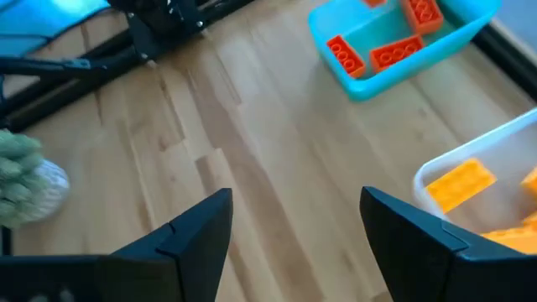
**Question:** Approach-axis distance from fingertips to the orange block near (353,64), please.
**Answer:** 278 mm.

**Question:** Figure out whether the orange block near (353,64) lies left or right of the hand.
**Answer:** Right.

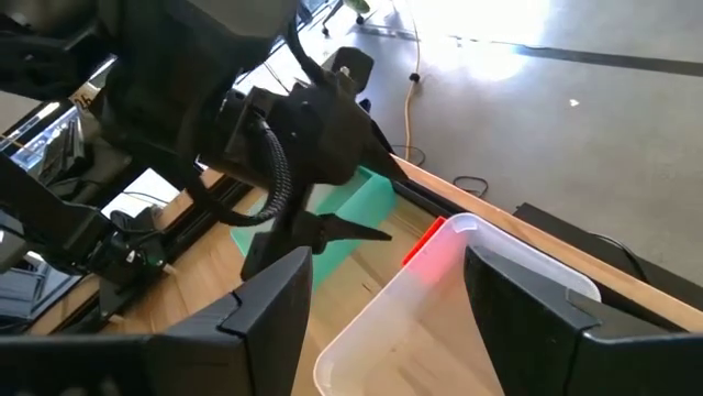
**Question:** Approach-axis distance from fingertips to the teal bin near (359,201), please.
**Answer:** 273 mm.

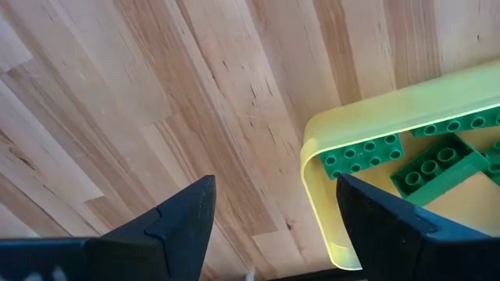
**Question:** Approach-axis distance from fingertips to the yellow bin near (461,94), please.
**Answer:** 64 mm.

